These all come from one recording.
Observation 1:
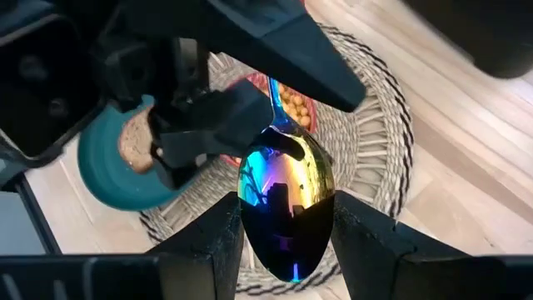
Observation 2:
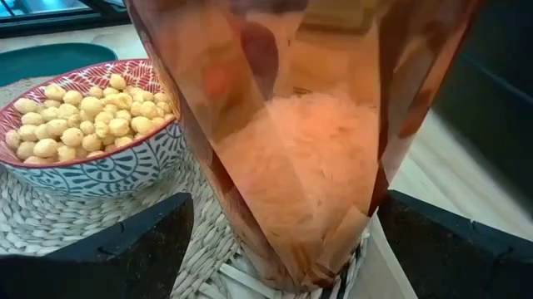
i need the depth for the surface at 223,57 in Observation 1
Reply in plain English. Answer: The surface at 223,57 in Observation 1 sits 40.0 cm from the camera.
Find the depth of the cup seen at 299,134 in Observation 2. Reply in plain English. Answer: Looking through the camera, the cup seen at 299,134 in Observation 2 is about 6.7 cm away.
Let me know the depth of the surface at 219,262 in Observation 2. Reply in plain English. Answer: The estimated depth of the surface at 219,262 in Observation 2 from the camera is 15.2 cm.
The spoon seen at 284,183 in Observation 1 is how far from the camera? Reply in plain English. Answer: From where the picture was taken, the spoon seen at 284,183 in Observation 1 is about 9.0 cm away.
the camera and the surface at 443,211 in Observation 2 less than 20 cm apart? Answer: yes
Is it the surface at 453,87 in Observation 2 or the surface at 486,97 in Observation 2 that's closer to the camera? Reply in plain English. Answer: Looking at the surface at 453,87 in Observation 2 and the surface at 486,97 in Observation 2, the camera sits closer to the surface at 486,97 in Observation 2.
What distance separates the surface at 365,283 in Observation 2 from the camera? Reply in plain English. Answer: Relative to the camera, the surface at 365,283 in Observation 2 sits at a depth of 14.6 cm.
